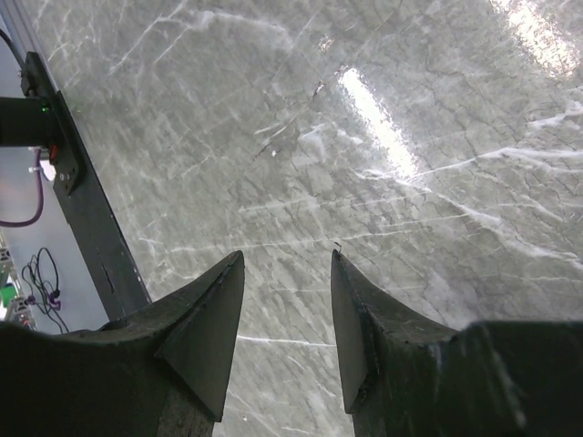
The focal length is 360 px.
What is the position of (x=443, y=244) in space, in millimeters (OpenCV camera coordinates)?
(76, 15, 188)

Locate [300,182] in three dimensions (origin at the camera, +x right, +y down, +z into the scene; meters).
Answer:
(0.001, -0.023, 0.241)

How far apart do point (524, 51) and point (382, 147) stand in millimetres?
77

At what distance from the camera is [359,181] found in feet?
0.70

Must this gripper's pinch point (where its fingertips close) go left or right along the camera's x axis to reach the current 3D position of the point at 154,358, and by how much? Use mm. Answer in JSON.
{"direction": "left", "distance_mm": 19}

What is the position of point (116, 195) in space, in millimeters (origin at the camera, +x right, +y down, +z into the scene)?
(-213, -25, 416)

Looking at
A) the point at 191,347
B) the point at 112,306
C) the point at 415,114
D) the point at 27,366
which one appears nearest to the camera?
the point at 27,366

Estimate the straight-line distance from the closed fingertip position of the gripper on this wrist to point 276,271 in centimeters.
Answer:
12.3

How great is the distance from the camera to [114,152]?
40.0 centimetres

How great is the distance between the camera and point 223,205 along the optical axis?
0.968 feet

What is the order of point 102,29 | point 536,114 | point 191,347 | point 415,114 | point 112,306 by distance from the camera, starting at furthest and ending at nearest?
point 112,306 > point 102,29 > point 415,114 > point 536,114 > point 191,347

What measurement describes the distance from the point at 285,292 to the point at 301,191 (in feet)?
0.26

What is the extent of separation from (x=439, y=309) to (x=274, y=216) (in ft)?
0.41

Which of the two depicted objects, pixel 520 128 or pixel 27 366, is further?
pixel 520 128

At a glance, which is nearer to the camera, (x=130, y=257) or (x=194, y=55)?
(x=194, y=55)

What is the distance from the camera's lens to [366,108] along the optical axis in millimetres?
202

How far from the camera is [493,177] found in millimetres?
168

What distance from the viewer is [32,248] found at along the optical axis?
0.65 metres

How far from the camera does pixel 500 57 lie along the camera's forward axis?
0.519 ft

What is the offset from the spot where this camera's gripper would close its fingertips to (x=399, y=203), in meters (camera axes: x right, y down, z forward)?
(0.061, -0.026, 0.050)

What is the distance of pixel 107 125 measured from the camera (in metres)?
0.40

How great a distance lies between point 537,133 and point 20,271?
2.958 ft

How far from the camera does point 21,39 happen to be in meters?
0.52

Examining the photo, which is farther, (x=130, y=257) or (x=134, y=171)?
(x=130, y=257)

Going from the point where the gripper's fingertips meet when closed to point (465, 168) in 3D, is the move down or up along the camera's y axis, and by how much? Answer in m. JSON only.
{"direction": "up", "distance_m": 0.042}

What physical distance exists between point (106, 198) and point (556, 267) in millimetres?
447

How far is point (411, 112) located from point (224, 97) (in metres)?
0.15
